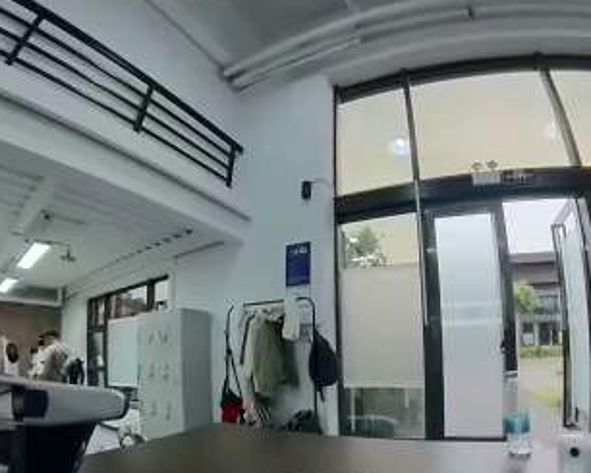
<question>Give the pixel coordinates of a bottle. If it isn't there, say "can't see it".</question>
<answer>[516, 416]</answer>
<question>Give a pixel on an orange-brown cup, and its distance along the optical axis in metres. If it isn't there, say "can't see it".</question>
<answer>can't see it</answer>
